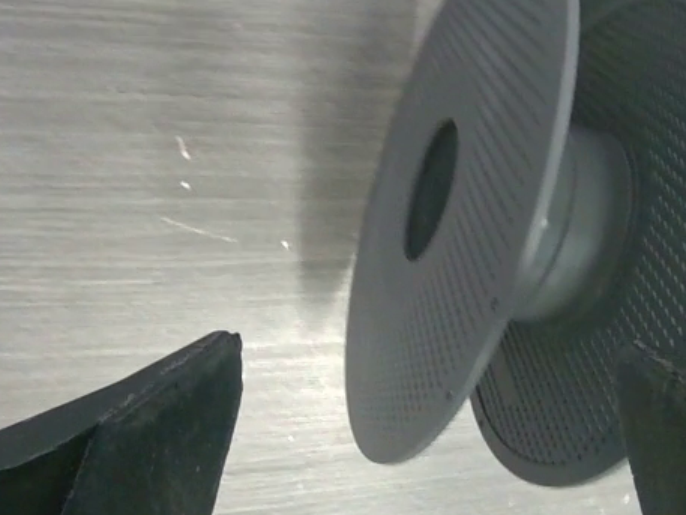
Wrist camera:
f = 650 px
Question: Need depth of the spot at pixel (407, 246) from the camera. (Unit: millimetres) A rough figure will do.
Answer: 233 mm

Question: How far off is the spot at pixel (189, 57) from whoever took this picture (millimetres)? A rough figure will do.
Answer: 318 mm

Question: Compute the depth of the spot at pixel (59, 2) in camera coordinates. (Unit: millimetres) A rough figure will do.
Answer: 307 mm

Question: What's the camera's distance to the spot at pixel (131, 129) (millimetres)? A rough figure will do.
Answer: 322 mm

